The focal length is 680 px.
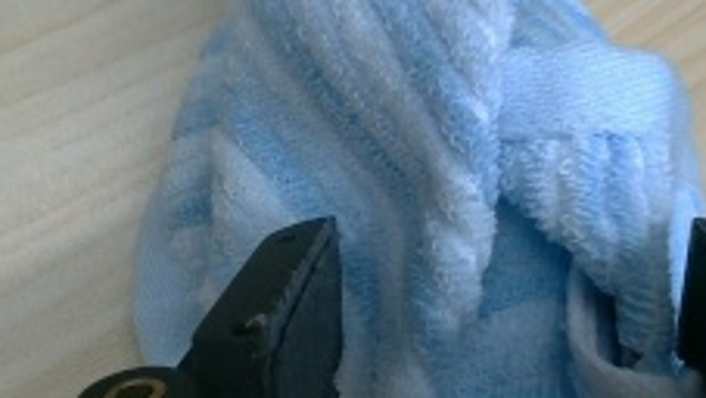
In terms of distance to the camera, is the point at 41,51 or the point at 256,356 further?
the point at 41,51

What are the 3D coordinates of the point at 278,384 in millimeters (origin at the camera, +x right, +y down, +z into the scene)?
(-8, 20, 72)

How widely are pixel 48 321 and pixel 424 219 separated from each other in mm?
94

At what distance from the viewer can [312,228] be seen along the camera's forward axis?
0.094m

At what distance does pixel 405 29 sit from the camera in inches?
4.28

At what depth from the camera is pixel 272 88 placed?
107 millimetres

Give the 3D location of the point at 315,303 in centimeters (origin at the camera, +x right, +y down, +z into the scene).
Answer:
(-0.4, 1.3, 8.6)

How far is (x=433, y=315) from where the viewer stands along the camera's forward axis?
0.094 meters

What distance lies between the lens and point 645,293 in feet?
0.271

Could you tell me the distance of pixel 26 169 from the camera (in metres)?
0.152

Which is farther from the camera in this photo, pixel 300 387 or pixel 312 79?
pixel 312 79

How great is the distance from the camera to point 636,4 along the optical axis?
0.222 meters

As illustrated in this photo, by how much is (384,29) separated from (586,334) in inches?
2.30

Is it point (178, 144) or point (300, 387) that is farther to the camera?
point (178, 144)

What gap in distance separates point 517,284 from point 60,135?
0.348ft

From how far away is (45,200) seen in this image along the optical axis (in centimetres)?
15.2

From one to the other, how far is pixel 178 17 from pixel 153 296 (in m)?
0.070

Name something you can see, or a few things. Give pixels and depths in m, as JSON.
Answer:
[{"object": "towel", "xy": [464, 166], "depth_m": 0.088}]
